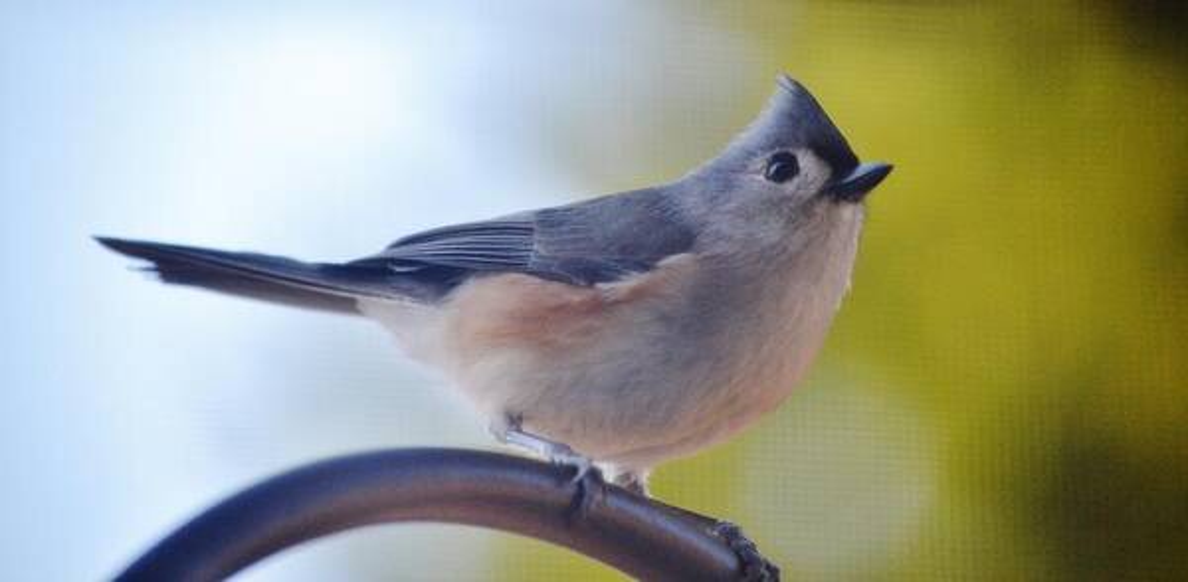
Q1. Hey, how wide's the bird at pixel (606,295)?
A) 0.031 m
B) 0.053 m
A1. B)

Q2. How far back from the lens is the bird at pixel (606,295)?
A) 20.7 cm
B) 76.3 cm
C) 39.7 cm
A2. C)

